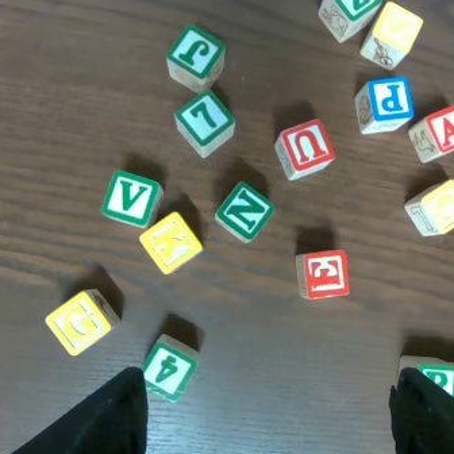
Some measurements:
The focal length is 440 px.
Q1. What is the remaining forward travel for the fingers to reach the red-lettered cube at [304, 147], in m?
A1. 0.225 metres

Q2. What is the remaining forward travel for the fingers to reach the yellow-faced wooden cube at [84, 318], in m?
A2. 0.153 metres

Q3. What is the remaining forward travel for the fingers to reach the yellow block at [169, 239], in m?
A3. 0.183 metres

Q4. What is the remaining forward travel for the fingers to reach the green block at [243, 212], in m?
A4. 0.198 metres

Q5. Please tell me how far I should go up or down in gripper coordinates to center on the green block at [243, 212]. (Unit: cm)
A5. down: 4.1 centimetres

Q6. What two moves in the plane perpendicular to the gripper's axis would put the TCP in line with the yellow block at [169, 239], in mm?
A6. left: 63 millimetres, down: 54 millimetres

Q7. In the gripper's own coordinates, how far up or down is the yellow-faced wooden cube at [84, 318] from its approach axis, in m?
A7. down: 0.093 metres

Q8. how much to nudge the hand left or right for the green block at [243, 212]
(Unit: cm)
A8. left: 1.5 centimetres

